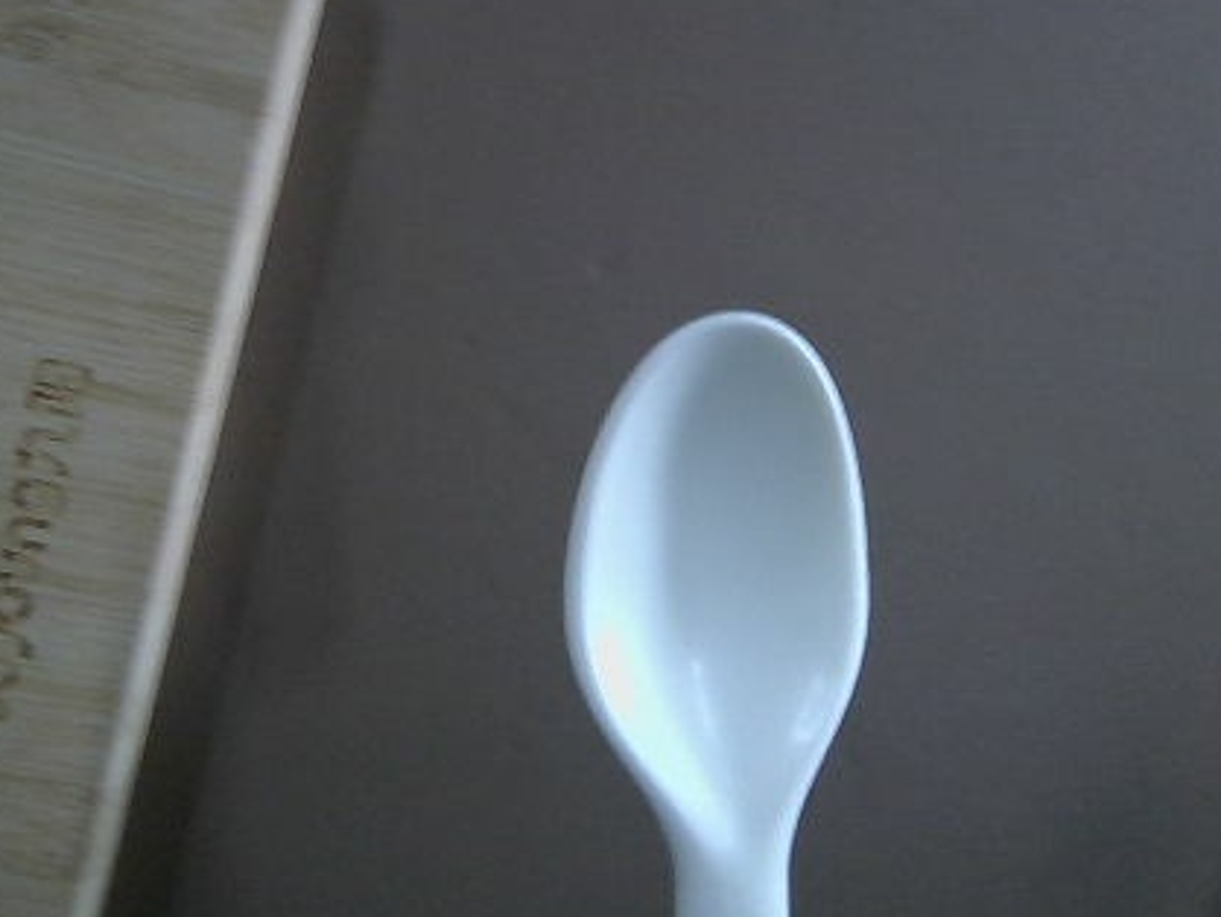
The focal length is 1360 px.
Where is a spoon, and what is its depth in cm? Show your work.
Location: (714, 582)
Edge pixels: (571, 652), (860, 652)
Size in pixels = 860 - 571 = 289 px
True size: about 3.3 cm
Distance = focal length * true size / size in pixels = 1360 * 3.3 / 289 = 15.5 cm
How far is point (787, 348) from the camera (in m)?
0.166
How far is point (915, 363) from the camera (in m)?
0.287
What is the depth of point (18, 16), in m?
0.249
